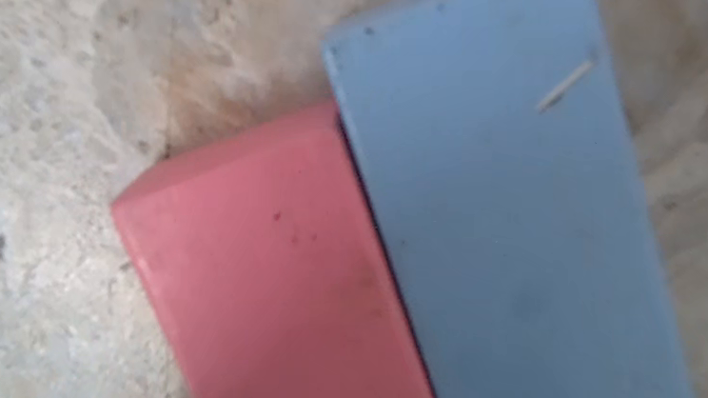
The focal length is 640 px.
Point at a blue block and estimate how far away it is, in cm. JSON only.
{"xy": [475, 88], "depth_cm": 6.9}
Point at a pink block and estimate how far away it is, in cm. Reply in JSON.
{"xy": [246, 230], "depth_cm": 7.5}
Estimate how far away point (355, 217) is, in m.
0.074
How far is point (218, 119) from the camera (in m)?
0.086
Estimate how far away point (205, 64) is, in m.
0.085
